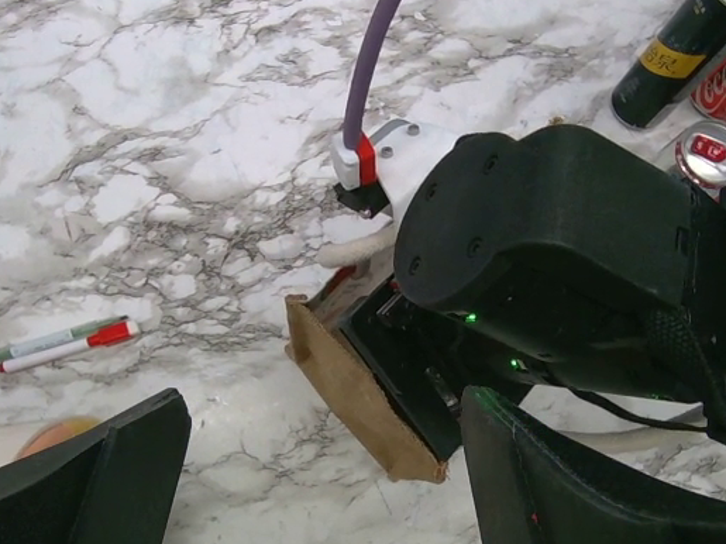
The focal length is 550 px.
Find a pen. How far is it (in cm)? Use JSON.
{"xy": [124, 330], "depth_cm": 44.7}
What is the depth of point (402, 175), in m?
0.24
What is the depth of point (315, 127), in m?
0.51
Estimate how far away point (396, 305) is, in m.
0.26
